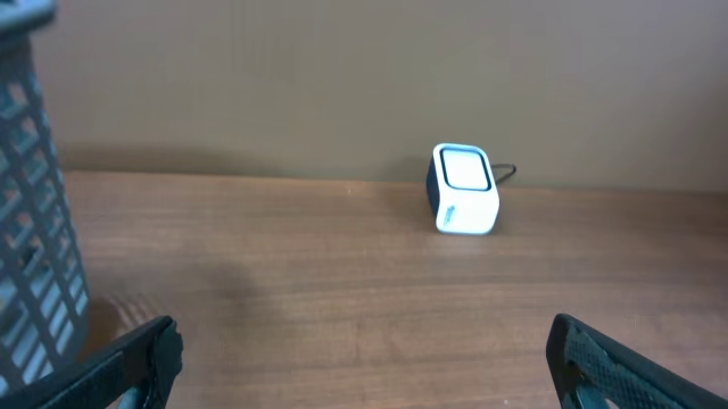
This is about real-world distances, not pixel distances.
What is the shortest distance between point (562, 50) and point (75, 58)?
26.96 inches

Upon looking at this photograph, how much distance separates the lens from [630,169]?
2.320ft

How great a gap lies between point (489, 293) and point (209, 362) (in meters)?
0.32

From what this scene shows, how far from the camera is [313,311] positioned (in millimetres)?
405

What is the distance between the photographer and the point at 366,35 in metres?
0.51

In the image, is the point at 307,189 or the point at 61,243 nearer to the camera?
the point at 61,243

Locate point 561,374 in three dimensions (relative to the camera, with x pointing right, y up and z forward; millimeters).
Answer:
(48, -41, 89)

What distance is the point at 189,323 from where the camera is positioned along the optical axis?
1.229ft

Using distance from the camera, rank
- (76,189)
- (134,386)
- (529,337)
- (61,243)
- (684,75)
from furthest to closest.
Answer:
(684,75), (76,189), (529,337), (61,243), (134,386)

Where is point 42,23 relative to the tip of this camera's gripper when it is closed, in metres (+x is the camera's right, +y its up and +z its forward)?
(-0.183, 0.138, 0.114)

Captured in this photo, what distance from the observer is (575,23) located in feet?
1.74

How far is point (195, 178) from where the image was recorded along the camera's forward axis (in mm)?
576

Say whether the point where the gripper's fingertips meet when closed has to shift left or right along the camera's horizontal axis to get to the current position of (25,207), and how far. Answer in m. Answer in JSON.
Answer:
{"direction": "left", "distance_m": 0.213}

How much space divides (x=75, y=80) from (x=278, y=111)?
0.27 m

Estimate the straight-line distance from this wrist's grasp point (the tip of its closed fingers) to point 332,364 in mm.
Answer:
291

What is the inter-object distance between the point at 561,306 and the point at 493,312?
0.10 metres

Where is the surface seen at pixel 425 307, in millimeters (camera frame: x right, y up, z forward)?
(72, -119, 430)

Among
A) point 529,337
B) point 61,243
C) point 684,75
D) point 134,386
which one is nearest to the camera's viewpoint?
point 134,386

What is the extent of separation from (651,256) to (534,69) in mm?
339

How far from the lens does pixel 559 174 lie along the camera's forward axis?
2.275 feet

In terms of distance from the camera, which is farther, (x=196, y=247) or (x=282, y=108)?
(x=282, y=108)

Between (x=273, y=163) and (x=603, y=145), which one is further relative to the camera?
(x=603, y=145)

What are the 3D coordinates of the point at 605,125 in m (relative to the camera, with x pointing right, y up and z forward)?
(0.422, 0.140, 0.641)

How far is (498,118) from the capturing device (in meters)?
0.61

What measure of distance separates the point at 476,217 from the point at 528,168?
22.2cm

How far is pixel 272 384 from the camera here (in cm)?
33.5

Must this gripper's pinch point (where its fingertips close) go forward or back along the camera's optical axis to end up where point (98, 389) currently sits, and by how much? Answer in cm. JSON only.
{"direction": "back", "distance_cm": 2.7}
